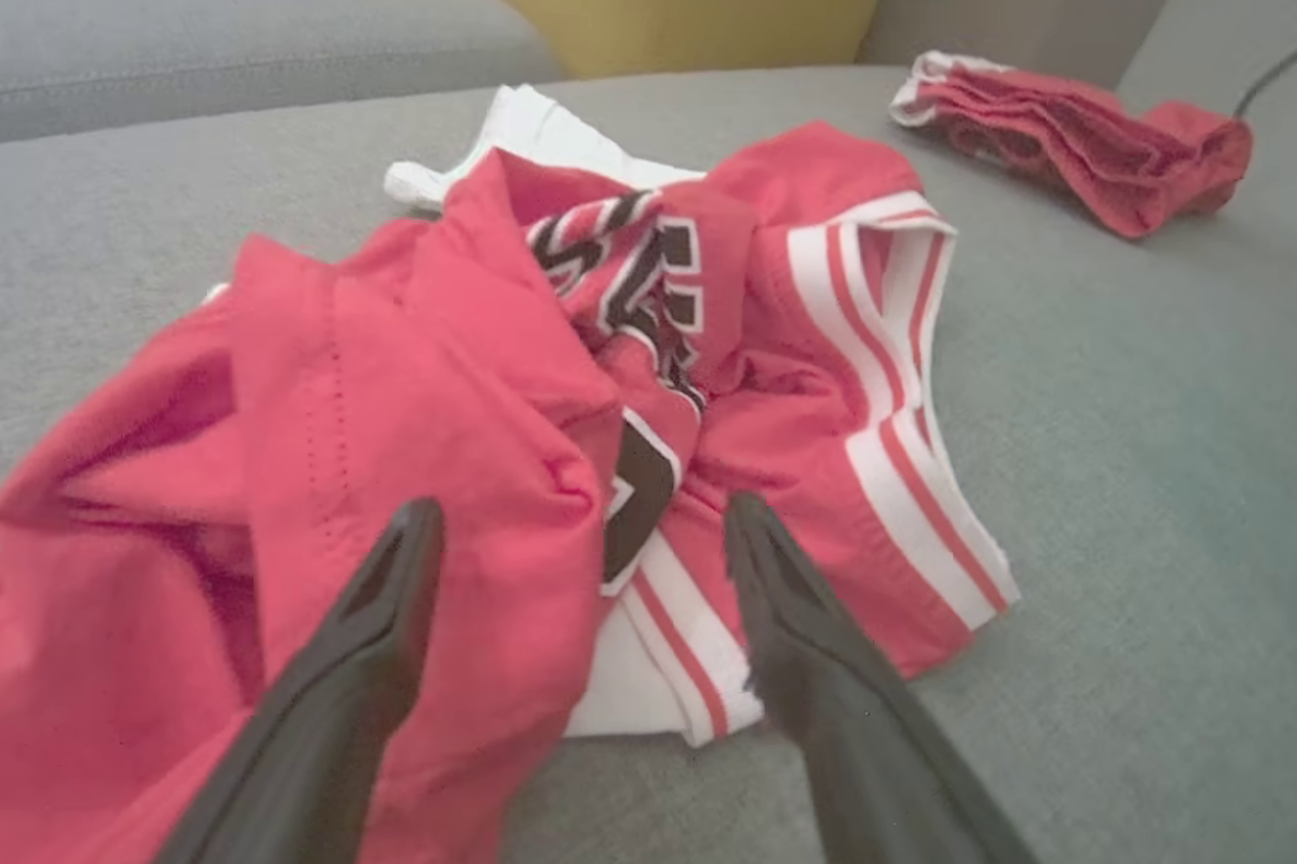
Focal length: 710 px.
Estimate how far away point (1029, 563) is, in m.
0.19
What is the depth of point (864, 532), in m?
0.15
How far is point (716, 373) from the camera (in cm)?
19.7
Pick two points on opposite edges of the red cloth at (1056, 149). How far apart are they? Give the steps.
Actual size ≈ 18.8 cm
Edge pixels: (892, 114), (1235, 187)
Apparent size = √((1235 - 892)² + (187 - 114)²) = 351 px
